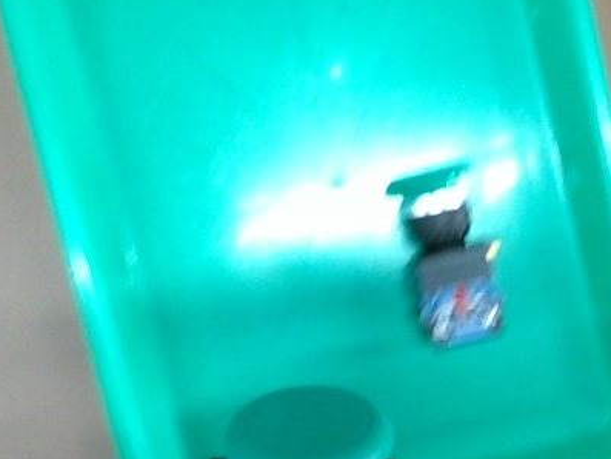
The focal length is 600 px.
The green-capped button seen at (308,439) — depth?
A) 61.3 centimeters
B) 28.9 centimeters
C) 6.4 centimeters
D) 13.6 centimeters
D
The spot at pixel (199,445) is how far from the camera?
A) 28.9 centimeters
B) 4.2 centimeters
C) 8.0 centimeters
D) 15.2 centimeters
A
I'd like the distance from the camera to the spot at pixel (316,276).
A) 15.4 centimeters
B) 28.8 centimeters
B
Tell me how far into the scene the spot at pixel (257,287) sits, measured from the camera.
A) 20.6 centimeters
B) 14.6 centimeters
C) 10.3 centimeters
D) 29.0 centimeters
D
